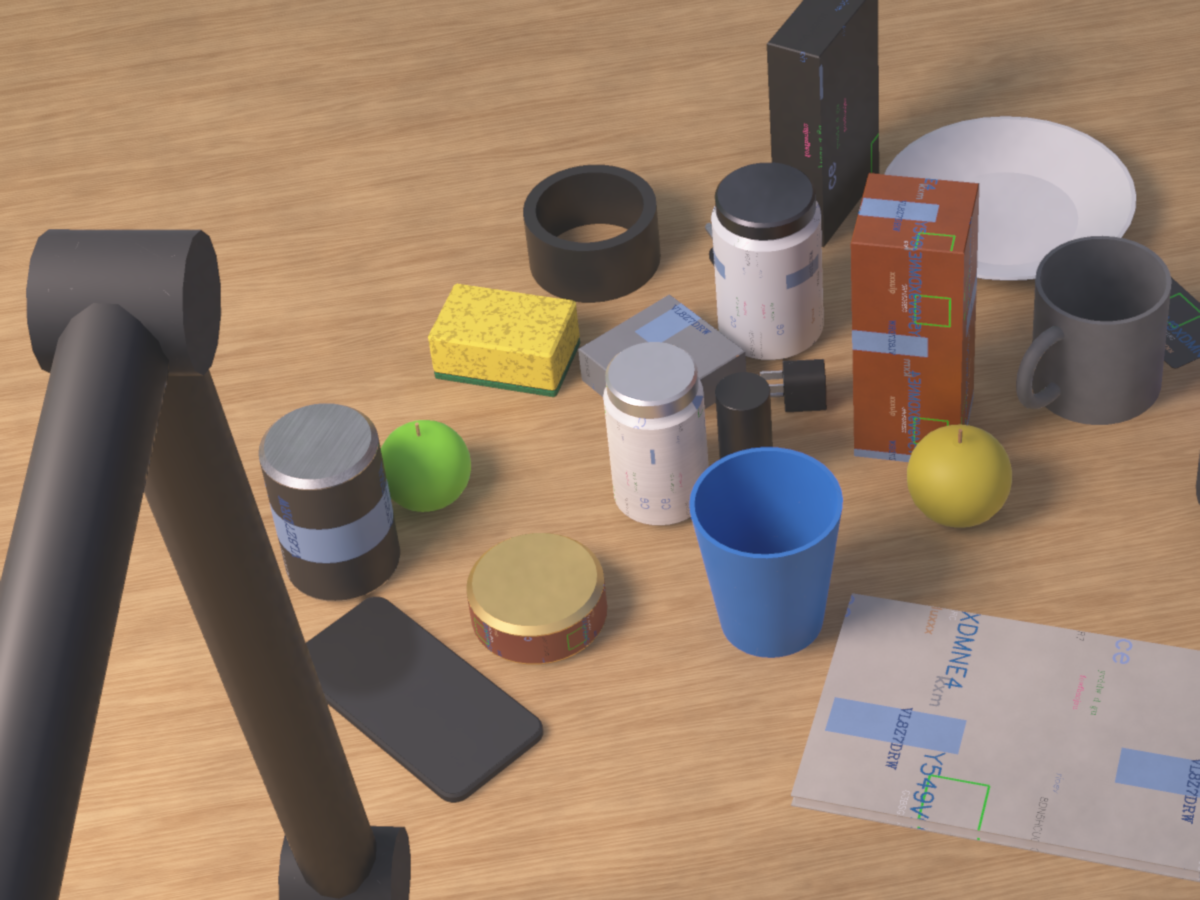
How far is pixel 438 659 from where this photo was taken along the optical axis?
1.63 metres

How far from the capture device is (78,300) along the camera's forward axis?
3.191ft

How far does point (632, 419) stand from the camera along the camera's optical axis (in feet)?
5.39

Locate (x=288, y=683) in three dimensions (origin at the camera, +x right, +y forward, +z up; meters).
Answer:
(-0.140, 1.197, -0.105)

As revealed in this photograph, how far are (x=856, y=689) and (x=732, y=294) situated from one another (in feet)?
1.03

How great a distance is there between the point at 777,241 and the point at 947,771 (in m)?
0.38

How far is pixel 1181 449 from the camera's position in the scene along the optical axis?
1.72 metres

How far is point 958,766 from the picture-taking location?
1.54 meters

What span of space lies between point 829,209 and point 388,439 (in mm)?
373

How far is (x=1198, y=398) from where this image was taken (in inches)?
68.91

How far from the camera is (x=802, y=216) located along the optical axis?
5.666 feet

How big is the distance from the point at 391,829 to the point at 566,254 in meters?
0.57

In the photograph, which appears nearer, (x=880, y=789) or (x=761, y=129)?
(x=880, y=789)

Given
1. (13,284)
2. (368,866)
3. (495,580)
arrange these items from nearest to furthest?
1. (368,866)
2. (495,580)
3. (13,284)

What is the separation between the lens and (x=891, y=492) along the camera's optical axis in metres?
1.71

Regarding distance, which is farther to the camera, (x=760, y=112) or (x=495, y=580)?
(x=760, y=112)

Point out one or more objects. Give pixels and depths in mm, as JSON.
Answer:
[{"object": "can", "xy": [537, 598], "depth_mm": 1624}, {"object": "cup", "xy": [768, 521], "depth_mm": 1633}]

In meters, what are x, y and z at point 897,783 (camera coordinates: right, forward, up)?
(0.171, 1.535, -0.192)
